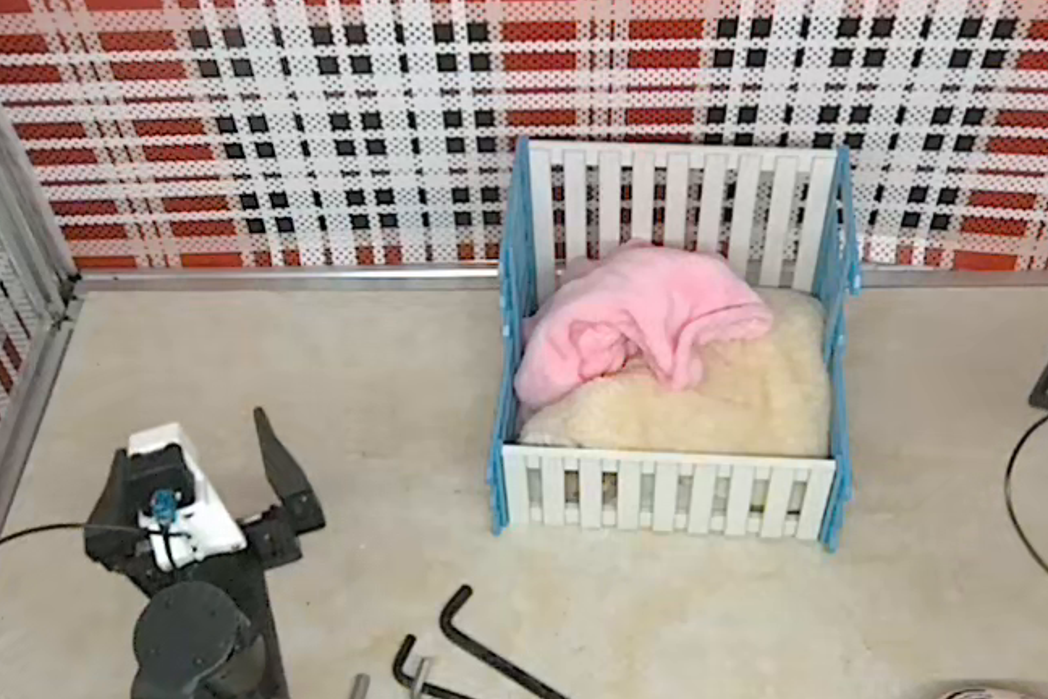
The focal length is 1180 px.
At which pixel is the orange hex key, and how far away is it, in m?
(414, 691), 0.932 m
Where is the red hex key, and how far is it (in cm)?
(359, 686), 94.2 cm
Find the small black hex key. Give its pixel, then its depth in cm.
(406, 648), 96.7 cm
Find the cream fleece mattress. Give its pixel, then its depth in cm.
(778, 385), 103.2 cm
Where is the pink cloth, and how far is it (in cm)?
(652, 313), 98.6 cm
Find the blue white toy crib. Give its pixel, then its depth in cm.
(673, 313), 98.8 cm
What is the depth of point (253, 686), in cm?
66.8
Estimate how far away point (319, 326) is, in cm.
120.6
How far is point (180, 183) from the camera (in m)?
1.21
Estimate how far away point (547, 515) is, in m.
1.03
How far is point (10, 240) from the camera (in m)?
1.19
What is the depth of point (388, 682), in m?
0.95
